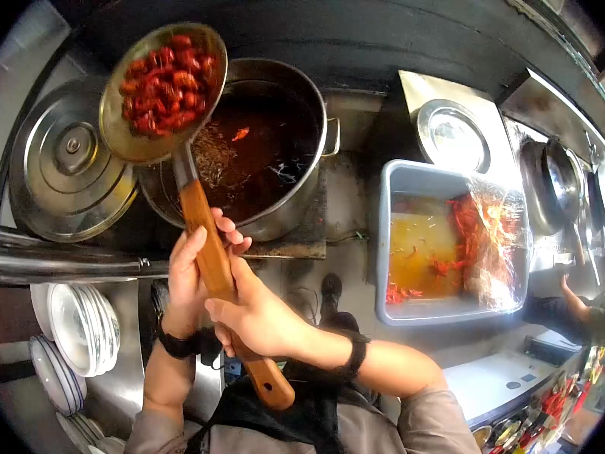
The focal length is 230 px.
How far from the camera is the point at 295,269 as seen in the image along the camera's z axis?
137.5 cm

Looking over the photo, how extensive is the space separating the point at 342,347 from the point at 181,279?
0.20 m

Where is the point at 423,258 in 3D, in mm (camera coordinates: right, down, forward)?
(347, 90, 598)

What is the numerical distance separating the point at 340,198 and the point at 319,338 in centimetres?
122.6

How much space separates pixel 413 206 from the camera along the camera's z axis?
25.42 inches

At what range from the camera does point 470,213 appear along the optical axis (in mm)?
566

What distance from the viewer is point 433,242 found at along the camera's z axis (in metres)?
0.62

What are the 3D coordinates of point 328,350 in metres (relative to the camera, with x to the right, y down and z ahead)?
(0.026, 0.122, 0.206)

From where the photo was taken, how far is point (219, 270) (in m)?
0.24

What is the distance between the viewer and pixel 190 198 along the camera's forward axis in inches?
10.86

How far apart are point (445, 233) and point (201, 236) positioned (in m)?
0.69

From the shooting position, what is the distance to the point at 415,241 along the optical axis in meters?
0.61

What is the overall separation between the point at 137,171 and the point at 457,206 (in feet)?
3.10

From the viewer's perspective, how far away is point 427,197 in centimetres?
66.2

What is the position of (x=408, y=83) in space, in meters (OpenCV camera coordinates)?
(0.398, -0.541, 0.686)

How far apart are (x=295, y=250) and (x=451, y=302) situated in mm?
628

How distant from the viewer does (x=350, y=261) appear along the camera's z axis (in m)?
1.44
